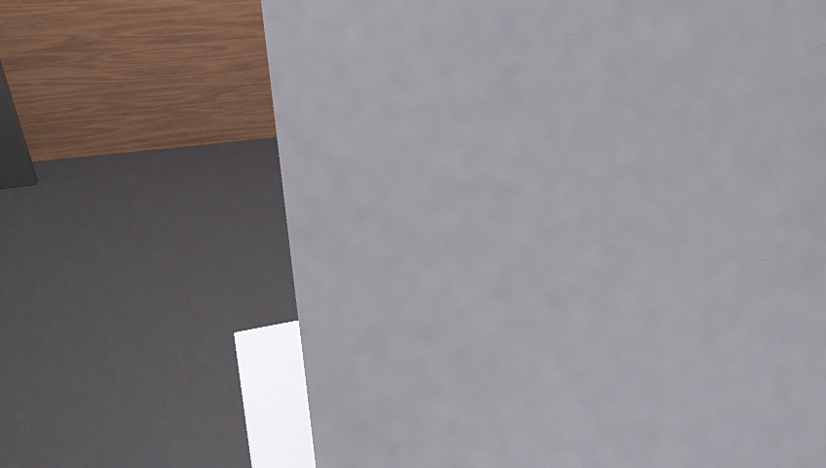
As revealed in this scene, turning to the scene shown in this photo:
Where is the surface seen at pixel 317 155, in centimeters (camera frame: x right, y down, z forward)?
(-3.8, -3.1, 26.0)

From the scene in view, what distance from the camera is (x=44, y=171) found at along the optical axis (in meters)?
3.33

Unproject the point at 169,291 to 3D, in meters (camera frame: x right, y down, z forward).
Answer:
(-0.866, 0.203, 2.370)

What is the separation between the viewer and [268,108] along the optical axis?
3.62 metres

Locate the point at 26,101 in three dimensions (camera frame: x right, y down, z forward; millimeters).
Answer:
(-1916, -655, 3300)

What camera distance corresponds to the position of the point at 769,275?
0.24 meters

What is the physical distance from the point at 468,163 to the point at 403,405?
12.8 centimetres

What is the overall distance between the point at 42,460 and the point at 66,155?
2203 mm

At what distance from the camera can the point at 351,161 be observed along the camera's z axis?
258 millimetres

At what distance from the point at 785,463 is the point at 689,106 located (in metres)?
0.16

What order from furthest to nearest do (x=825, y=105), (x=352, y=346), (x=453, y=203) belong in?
(x=352, y=346) > (x=453, y=203) > (x=825, y=105)

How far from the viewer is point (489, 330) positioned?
0.922 feet

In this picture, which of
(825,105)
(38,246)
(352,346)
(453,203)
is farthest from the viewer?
(38,246)

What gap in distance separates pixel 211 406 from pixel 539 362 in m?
1.75

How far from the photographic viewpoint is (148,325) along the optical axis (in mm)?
2194

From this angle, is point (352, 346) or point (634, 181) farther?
point (352, 346)

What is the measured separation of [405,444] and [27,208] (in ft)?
10.35

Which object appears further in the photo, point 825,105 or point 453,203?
point 453,203

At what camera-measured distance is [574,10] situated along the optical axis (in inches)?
8.40

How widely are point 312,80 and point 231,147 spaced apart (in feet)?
11.44

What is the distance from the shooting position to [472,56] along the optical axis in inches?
8.97

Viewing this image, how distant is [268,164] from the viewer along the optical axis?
132.74 inches

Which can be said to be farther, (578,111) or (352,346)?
(352,346)
